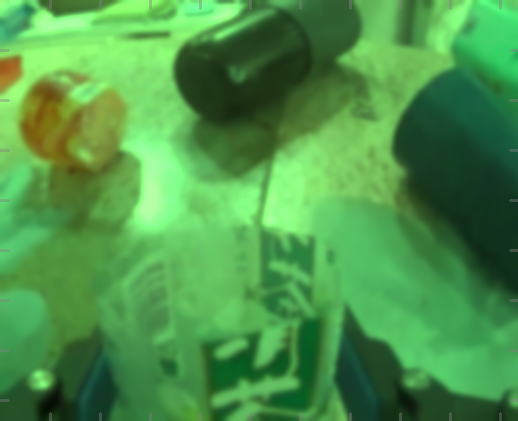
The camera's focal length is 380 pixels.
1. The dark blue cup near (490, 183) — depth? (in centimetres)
16.0
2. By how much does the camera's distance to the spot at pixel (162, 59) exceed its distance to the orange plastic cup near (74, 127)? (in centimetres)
17.3
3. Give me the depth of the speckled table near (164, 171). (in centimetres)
24.2
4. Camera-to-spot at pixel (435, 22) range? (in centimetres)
116.5
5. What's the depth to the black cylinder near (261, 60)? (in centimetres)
25.0
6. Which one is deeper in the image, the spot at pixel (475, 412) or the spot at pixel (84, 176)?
spot at pixel (84, 176)
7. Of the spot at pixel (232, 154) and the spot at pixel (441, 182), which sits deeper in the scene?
spot at pixel (232, 154)
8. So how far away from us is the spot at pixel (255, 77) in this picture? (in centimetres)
24.9
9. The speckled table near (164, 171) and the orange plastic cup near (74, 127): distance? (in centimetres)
6.5
